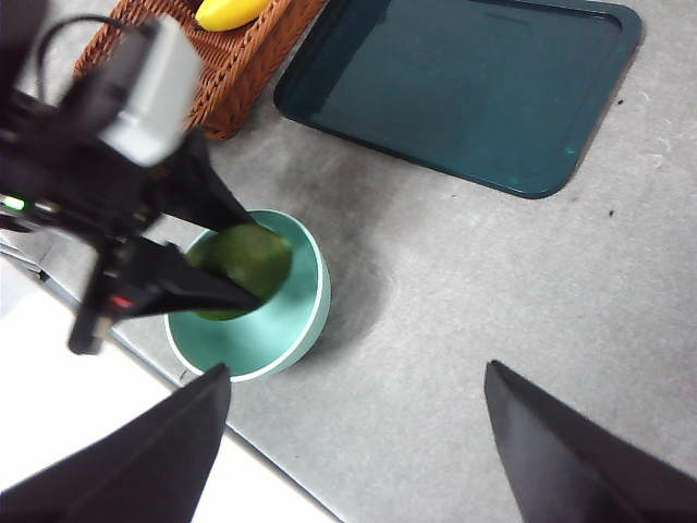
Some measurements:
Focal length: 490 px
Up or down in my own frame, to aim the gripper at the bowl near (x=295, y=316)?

Go down.

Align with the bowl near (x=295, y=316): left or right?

Looks like left.

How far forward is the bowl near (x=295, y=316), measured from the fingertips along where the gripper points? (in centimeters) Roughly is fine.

Roughly 22 centimeters.

